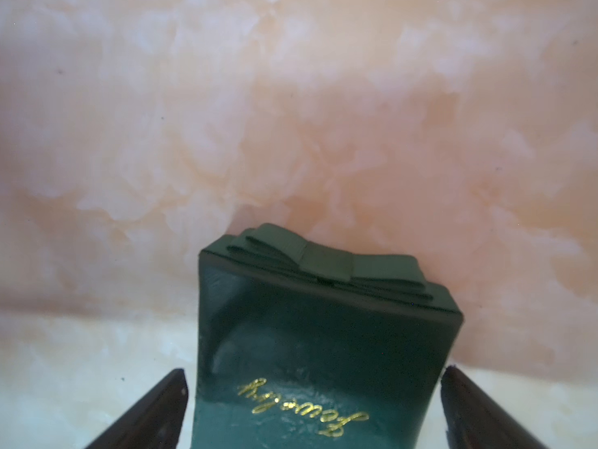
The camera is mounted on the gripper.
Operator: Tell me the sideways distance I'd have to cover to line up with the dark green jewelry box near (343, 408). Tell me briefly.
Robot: 10 millimetres to the right, more or less.
